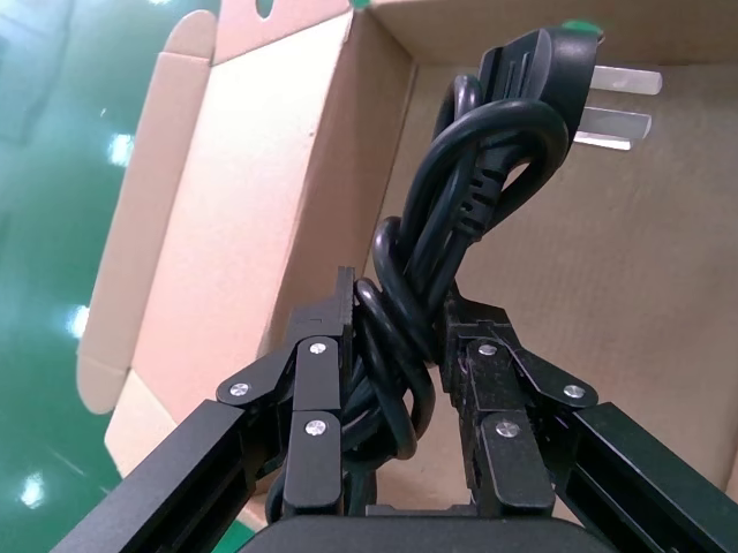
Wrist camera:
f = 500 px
The surface at [361, 316] has a depth from the camera of 14.5 cm.
The surface at [264, 46] sits 28.1 cm from the camera.
The camera sees the surface at [707, 396] at a depth of 18.8 cm.
Along the camera's viewing axis, the surface at [707, 430] is 18.7 cm out.
Of the surface at [542, 171] and the surface at [217, 512], the camera is closer to the surface at [217, 512].
The surface at [217, 512] and the surface at [361, 316] are 6.6 cm apart.
The surface at [193, 437] lies at roughly 9.3 cm from the camera.
